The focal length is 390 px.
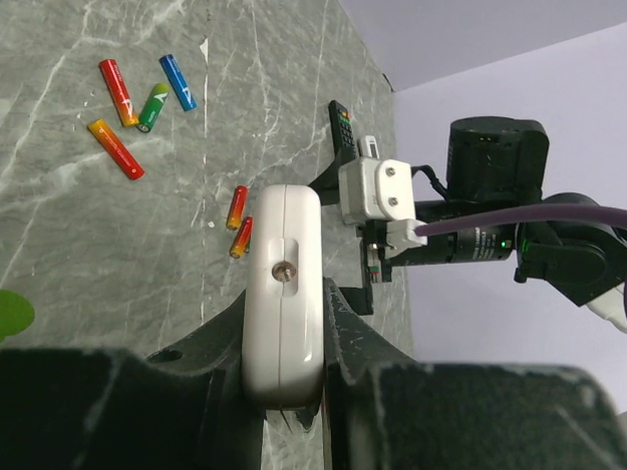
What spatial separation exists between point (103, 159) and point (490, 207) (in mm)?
285

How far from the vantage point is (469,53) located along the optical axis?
84.3 centimetres

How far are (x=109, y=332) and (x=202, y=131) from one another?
18.0 centimetres

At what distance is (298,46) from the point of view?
1.720ft

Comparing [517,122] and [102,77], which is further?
[517,122]

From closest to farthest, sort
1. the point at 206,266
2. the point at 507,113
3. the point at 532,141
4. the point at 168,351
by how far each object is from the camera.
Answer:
the point at 168,351
the point at 532,141
the point at 206,266
the point at 507,113

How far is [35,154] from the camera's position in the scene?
0.710ft

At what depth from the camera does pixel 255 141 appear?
0.41 metres

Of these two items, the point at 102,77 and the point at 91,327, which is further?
the point at 102,77

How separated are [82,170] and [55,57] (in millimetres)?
69

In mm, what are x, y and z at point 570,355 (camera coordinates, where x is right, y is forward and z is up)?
(472, 712, -221)

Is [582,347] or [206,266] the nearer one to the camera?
[206,266]

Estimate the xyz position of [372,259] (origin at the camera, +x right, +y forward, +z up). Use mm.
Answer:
(45, 299, -18)

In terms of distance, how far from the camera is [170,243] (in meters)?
0.29

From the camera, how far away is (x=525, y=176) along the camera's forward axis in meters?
0.29

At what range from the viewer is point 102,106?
0.26 meters

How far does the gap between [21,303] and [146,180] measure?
0.15m

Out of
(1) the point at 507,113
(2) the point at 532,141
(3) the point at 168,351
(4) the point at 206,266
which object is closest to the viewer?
(3) the point at 168,351

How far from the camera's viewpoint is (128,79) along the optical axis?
27.8cm

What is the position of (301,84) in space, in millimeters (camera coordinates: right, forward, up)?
(-16, 518, 198)

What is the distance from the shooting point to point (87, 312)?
23.0 cm

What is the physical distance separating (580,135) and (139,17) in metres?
0.81

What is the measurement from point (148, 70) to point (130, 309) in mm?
178
